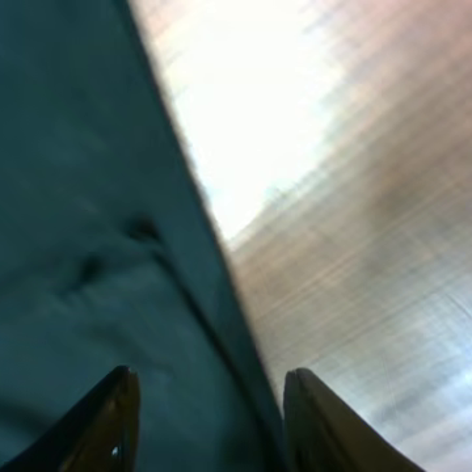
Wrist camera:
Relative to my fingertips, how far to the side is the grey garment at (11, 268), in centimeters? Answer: left by 7.8 centimeters
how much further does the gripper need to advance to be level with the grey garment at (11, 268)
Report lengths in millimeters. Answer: 72 millimeters
